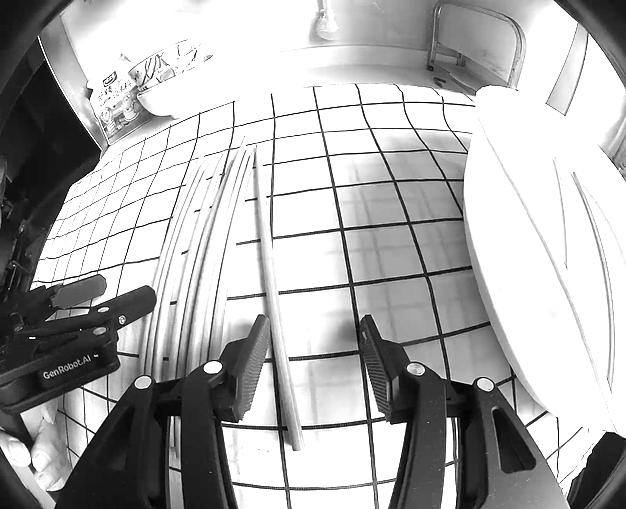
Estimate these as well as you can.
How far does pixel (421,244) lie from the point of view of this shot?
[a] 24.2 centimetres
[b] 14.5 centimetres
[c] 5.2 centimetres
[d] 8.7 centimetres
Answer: b
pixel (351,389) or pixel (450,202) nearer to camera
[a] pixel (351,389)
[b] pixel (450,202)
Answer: a
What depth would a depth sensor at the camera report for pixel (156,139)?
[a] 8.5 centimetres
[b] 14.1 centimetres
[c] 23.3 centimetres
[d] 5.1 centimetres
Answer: c
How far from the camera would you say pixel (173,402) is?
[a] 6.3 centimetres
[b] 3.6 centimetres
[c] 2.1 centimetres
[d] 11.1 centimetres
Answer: a
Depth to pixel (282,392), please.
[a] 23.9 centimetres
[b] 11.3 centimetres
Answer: b
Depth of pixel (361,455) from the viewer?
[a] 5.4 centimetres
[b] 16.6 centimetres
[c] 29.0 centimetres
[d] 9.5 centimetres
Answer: d
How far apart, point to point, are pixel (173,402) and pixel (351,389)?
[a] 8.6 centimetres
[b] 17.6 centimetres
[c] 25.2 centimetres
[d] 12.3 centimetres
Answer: a
